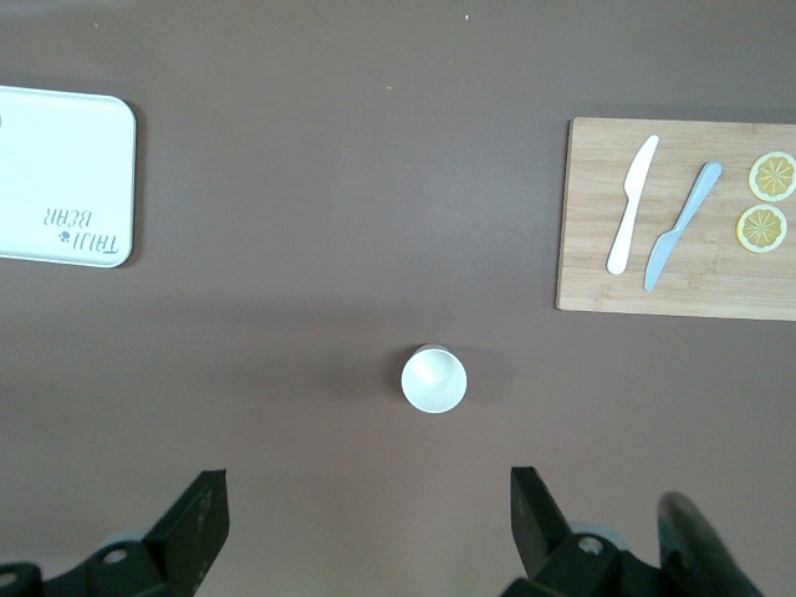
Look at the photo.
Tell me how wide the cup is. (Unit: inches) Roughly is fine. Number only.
3
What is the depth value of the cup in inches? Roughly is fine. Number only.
22
